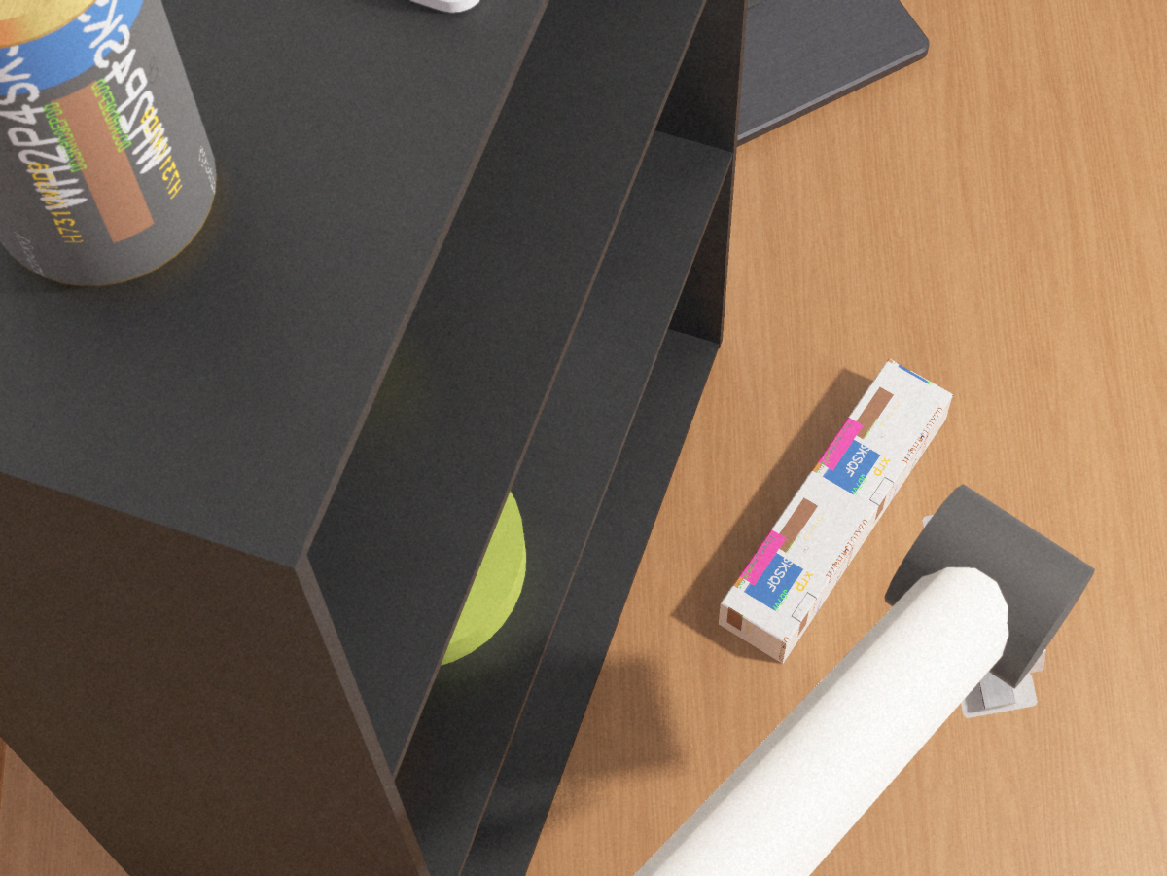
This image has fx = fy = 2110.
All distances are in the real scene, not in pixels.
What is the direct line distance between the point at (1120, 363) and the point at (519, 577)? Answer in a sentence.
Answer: Measured point to point, the point at (1120, 363) and the point at (519, 577) are 49.9 centimeters apart.
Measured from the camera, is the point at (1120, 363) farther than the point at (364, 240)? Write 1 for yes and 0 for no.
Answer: 1
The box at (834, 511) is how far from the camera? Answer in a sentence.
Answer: Relative to the camera, the box at (834, 511) sits at a depth of 125.6 centimeters.
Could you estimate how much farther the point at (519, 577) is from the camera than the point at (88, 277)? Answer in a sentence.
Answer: The depth of the point at (519, 577) minus the depth of the point at (88, 277) comes out to 42.8 centimeters.
